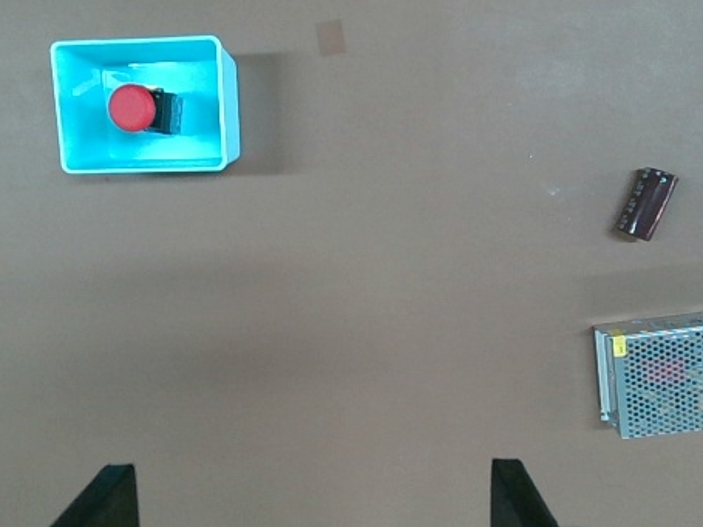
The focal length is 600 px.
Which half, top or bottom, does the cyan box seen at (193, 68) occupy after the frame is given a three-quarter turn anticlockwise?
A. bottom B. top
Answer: B.
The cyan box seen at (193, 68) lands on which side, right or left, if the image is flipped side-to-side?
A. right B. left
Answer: A.
